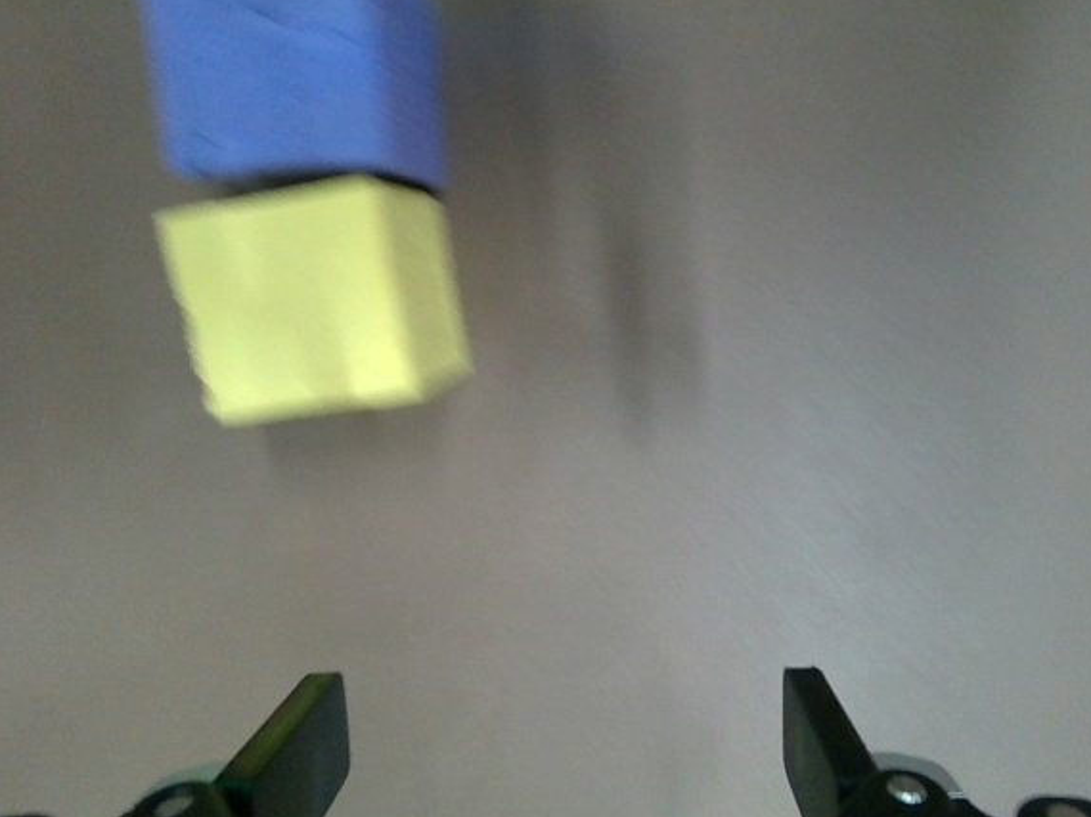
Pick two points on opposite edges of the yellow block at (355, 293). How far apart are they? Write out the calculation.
True size ≈ 8.4 cm
Edge pixels: (184, 323), (454, 277)
Size in the image = √((454 − 184)² + (323 − 277)²) = 274 px
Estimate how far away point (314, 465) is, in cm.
27.2
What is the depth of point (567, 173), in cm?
24.7
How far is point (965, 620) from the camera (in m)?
0.271
